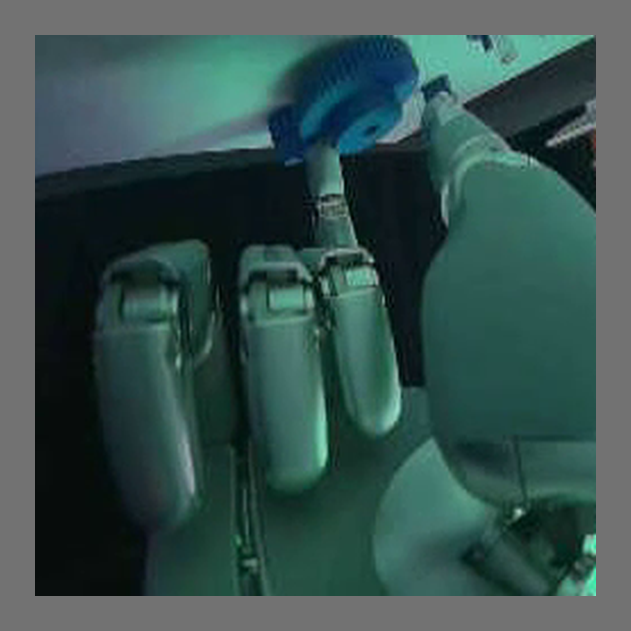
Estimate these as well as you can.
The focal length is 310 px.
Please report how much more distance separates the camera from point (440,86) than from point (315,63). approx. 3.8 cm
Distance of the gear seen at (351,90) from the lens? approx. 10.8 cm
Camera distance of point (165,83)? approx. 9.1 cm
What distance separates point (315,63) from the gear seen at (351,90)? approx. 1.8 cm
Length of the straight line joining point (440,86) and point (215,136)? approx. 13.1 cm
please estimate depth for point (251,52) approx. 9.1 cm
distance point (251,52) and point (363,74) approx. 4.4 cm
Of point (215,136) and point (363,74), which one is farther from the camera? point (215,136)
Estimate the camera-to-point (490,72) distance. approx. 15.2 cm
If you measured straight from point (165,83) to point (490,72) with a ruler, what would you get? approx. 19.5 cm
